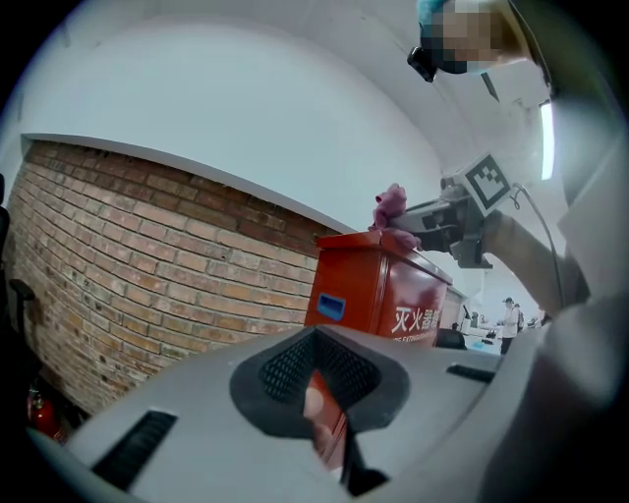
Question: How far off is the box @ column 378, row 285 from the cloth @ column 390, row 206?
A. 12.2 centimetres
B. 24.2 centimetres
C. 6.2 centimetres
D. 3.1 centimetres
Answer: A

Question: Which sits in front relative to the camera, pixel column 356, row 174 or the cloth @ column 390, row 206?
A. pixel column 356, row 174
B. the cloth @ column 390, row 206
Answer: B

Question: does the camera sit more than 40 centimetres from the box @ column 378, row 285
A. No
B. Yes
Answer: A

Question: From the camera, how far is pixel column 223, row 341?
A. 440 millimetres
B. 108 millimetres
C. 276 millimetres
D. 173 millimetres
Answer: A

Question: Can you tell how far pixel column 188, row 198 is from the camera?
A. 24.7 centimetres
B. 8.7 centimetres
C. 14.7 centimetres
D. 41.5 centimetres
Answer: D

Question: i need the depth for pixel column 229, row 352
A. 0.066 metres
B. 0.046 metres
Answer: A

